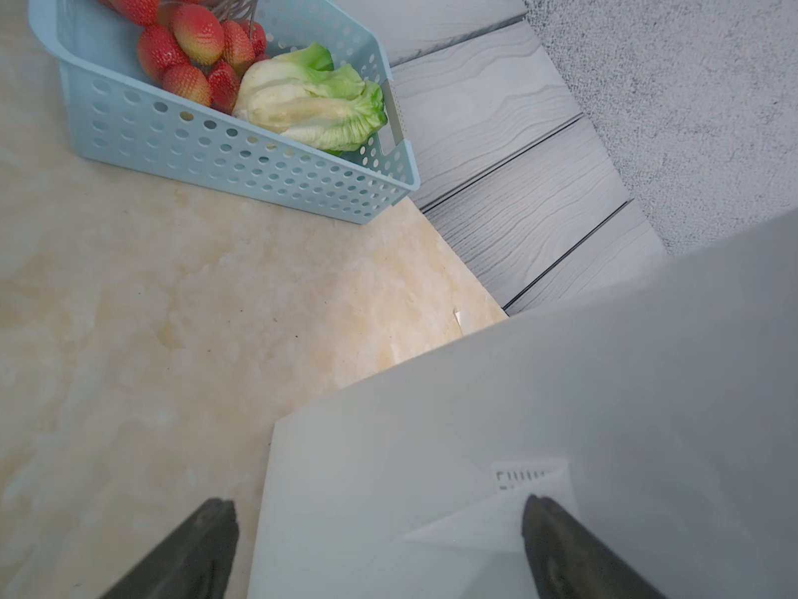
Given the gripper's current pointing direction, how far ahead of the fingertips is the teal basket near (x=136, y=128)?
17.1cm.
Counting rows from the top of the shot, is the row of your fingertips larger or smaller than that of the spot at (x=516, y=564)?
Smaller.
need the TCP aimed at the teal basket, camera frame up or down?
Up.
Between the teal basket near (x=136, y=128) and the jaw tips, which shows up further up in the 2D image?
The teal basket near (x=136, y=128).
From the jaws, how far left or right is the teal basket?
Left by 14.3cm.
